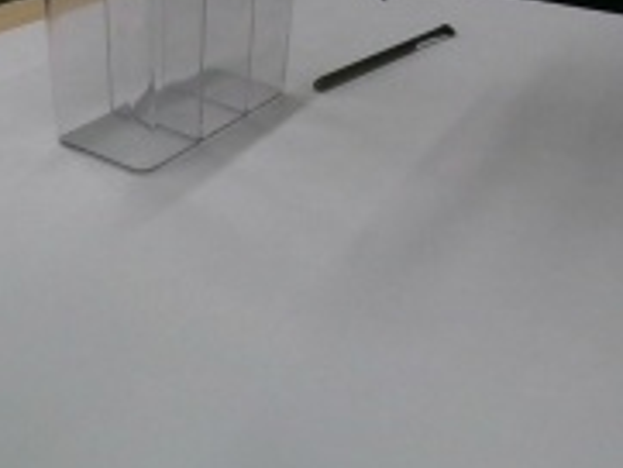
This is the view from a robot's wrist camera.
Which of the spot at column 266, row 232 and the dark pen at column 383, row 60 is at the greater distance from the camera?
It would be the dark pen at column 383, row 60.
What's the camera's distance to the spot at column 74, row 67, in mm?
It's 326 millimeters away.
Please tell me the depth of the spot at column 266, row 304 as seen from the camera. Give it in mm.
Somewhere near 271 millimeters.
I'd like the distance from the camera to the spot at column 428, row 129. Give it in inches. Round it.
That's 16 inches.
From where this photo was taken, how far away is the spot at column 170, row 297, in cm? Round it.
27 centimeters from the camera.
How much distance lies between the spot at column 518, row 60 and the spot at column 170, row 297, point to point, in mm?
approx 324 millimeters
